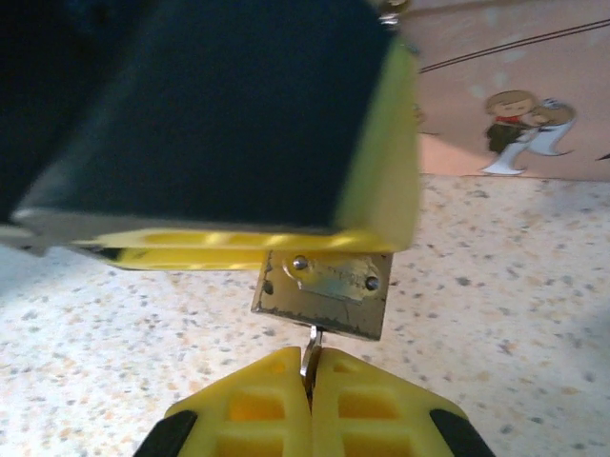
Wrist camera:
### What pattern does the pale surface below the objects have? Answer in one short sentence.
It is speckled with small brown and grey flecks.

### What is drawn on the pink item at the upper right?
a cartoon couple

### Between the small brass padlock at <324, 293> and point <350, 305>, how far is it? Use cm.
0.6

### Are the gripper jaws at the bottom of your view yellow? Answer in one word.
Yes

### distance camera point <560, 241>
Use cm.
12.3

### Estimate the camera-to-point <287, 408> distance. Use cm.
6.5

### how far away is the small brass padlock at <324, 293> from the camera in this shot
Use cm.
7.9

